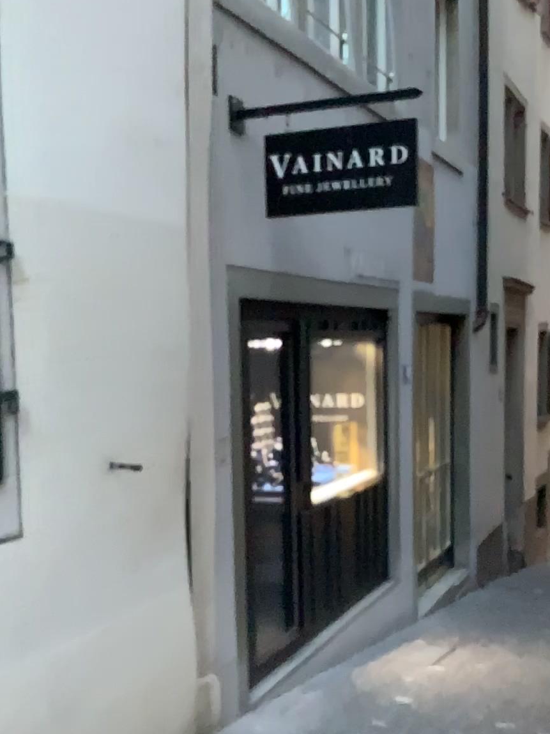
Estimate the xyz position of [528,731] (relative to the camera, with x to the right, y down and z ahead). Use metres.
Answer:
(1.22, 1.74, 4.84)

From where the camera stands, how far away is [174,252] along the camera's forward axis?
3.93 meters

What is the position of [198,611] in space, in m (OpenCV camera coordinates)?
(-0.35, 1.12, 4.66)

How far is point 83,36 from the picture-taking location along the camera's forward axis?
10.9 feet

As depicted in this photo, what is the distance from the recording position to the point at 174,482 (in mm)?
4050

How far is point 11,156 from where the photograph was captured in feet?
9.86

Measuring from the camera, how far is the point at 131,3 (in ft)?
11.7

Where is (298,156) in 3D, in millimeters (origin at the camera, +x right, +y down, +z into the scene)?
(113, -995, 5012)

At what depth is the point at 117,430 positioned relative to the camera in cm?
350

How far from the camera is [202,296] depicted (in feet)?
15.4

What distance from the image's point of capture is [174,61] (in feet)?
12.8

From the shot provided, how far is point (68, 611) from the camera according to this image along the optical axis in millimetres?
3228
